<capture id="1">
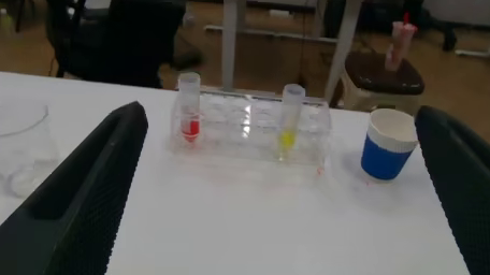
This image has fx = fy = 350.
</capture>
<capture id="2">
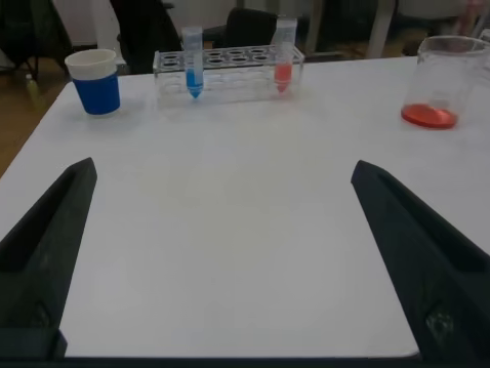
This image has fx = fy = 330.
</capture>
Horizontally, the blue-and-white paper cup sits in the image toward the left.
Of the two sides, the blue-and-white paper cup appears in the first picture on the right.
